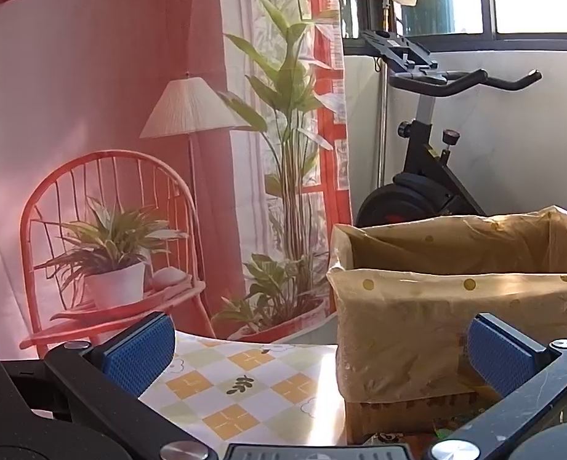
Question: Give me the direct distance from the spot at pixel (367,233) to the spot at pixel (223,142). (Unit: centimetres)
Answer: 55.7

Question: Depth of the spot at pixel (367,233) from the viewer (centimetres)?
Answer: 56.5

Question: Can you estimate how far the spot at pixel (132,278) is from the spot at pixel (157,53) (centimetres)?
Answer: 47.4

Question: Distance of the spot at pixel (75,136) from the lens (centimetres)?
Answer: 81.1

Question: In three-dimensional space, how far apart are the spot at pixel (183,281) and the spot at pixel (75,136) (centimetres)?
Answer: 40.3

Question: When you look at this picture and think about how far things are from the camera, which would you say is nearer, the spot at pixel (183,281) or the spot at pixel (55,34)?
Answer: spot at pixel (55,34)

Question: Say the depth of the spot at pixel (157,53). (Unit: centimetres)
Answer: 87.7

